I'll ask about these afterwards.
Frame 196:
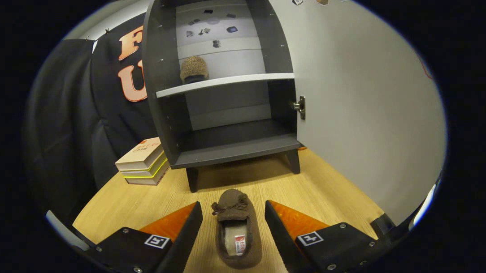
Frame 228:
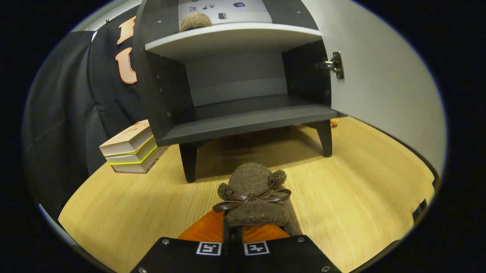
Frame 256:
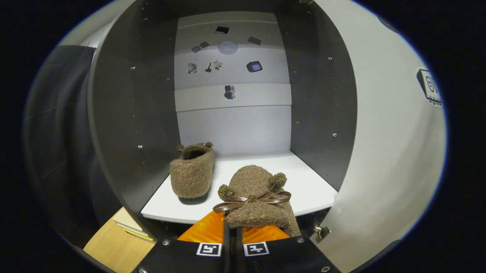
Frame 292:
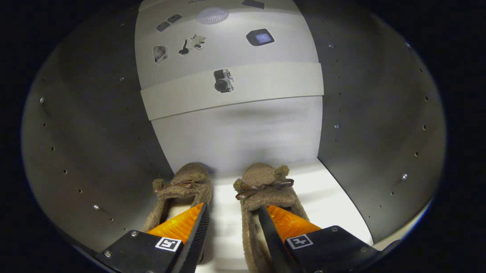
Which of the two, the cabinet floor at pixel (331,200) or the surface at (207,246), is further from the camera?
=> the cabinet floor at pixel (331,200)
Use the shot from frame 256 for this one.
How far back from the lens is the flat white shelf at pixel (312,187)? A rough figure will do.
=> around 227 millimeters
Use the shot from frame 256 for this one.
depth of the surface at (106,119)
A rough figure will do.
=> around 125 millimeters
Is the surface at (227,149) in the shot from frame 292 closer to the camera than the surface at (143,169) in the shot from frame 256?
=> nope
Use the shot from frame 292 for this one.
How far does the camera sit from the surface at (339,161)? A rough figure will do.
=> around 208 millimeters
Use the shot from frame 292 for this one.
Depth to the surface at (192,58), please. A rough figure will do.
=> around 201 millimeters
